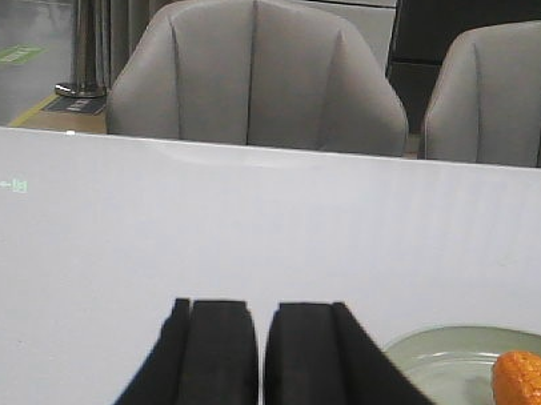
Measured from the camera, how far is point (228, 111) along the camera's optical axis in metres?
1.14

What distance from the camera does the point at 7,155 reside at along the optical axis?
0.76m

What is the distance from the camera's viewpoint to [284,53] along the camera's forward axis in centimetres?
112.8

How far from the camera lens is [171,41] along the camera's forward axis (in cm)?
107.4

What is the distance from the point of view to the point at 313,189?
0.74m

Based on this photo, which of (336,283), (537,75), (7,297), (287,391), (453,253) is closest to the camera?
(287,391)

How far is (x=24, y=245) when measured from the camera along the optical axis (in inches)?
22.06

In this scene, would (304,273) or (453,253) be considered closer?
(304,273)

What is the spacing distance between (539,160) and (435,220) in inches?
23.54

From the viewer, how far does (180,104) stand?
3.589ft

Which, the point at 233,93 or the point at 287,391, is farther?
the point at 233,93

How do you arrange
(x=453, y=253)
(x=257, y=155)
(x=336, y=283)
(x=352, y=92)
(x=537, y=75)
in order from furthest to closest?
(x=537, y=75) → (x=352, y=92) → (x=257, y=155) → (x=453, y=253) → (x=336, y=283)

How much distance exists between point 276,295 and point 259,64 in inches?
27.32

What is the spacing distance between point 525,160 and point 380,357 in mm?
1183

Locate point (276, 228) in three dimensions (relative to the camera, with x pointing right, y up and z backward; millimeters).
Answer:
(6, -25, -639)

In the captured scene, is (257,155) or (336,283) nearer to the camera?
(336,283)

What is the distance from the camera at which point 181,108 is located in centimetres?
109.7

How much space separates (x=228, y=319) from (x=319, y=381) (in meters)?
0.02

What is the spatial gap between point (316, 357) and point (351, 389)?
0.035 ft

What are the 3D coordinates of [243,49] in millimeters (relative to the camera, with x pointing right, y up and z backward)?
(-48, 265, -1133)

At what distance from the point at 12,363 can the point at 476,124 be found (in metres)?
0.93

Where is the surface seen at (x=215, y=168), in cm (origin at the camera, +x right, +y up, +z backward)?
(-6.7, 4.1, -78.4)

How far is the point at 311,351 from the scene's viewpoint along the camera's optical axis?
0.10 m
